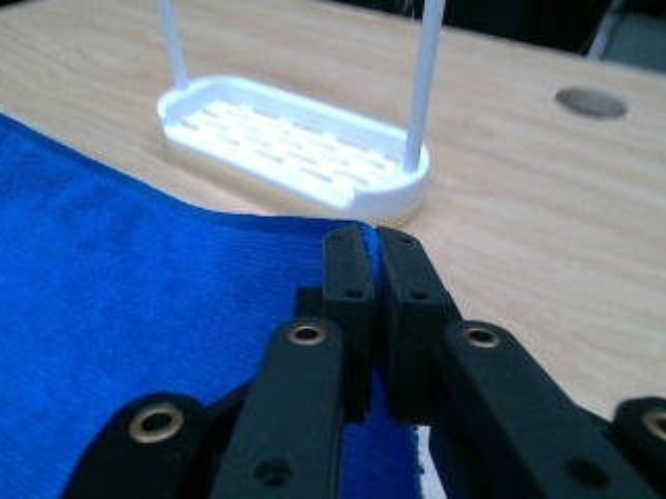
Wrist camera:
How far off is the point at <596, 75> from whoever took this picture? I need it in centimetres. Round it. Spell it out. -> thirty-seven centimetres
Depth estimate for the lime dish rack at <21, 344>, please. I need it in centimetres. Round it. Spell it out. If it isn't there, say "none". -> none
